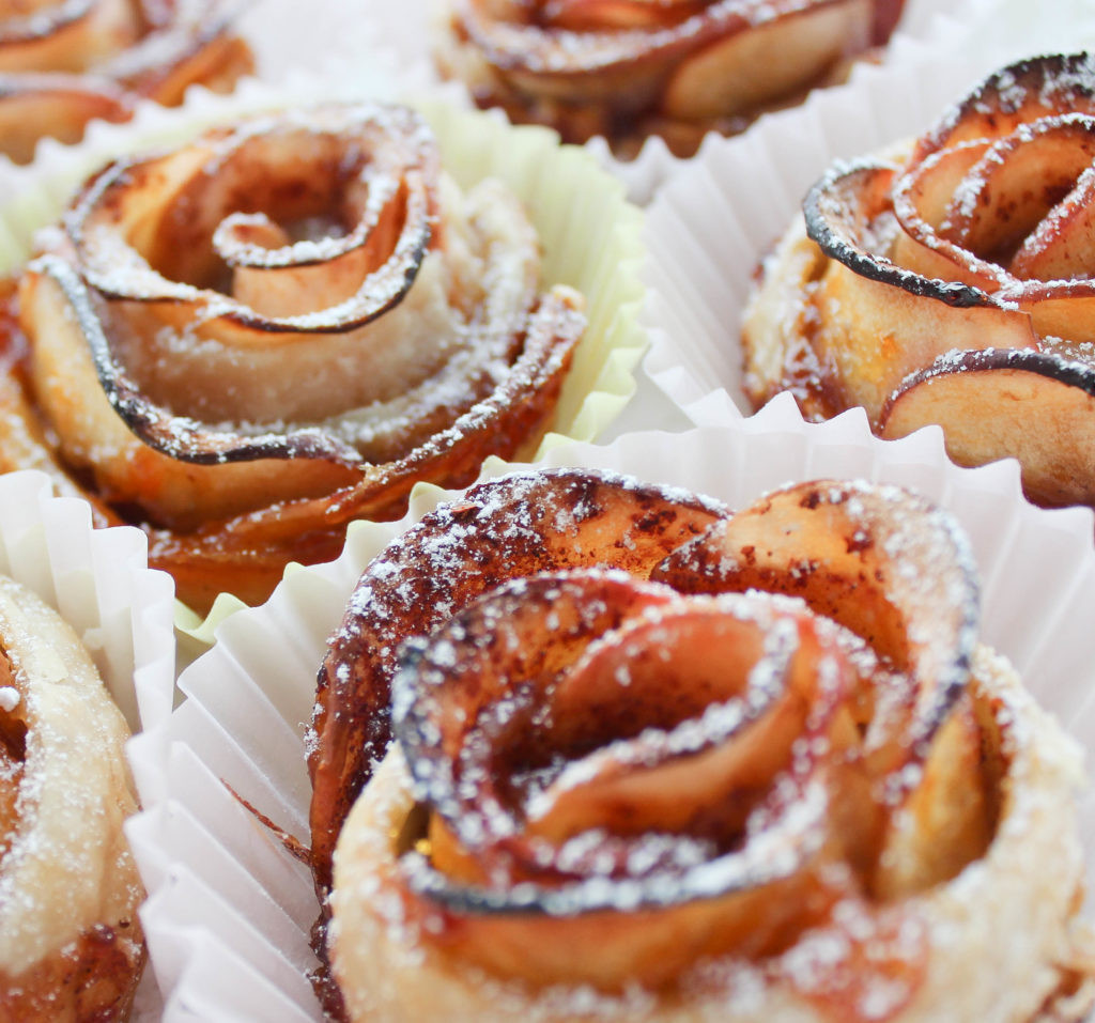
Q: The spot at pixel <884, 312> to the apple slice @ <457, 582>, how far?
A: 0.052 m.
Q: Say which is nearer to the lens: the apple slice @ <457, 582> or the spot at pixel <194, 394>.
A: The apple slice @ <457, 582>.
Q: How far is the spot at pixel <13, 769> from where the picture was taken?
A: 0.168 m.
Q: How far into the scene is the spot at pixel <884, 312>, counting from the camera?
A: 0.186 m.
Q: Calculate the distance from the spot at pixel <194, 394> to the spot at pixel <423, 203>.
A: 0.033 m.
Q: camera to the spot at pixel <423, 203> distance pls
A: 0.212 m.
